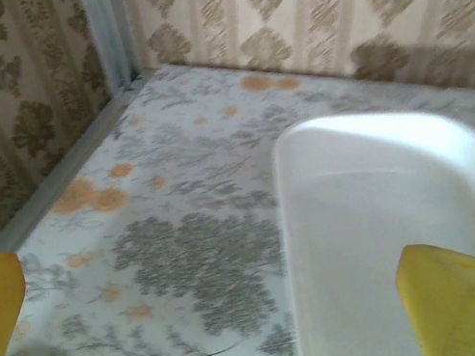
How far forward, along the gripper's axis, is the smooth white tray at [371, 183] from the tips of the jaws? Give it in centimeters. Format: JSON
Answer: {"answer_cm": 21.5}
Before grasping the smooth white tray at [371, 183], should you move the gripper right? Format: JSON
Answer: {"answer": true}
